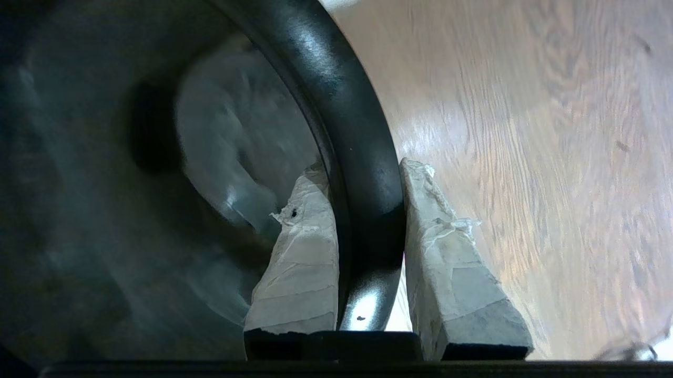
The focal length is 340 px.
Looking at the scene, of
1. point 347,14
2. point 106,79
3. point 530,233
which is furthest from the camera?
point 530,233

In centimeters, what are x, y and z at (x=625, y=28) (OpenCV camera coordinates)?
(64.2, -36.4, 75.2)

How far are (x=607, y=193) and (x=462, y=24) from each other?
0.55 metres

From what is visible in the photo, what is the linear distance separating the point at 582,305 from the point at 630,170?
361 millimetres

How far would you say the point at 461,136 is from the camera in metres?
0.73

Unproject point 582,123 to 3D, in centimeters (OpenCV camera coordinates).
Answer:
(56.6, -15.7, 78.0)

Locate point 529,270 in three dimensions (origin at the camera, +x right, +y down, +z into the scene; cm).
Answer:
(46.4, 19.3, 81.9)

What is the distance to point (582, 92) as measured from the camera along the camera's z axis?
76.6 cm

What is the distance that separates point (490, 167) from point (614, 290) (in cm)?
51.9

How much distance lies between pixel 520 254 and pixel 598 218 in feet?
0.75

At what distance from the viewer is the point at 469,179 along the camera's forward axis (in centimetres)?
74.7

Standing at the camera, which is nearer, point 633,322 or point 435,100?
point 435,100

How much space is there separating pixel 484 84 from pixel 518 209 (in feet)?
0.97

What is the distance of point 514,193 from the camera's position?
0.77 metres

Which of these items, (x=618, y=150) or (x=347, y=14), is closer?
(x=347, y=14)

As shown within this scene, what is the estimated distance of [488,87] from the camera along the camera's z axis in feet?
2.40

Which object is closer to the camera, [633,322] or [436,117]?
[436,117]

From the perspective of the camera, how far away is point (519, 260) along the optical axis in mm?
808

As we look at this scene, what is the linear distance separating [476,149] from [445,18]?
0.932ft

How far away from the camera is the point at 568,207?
2.660 ft

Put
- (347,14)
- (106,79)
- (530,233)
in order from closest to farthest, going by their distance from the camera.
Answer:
(106,79), (347,14), (530,233)

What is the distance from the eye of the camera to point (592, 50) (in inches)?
29.57

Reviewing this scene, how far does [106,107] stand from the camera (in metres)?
0.23
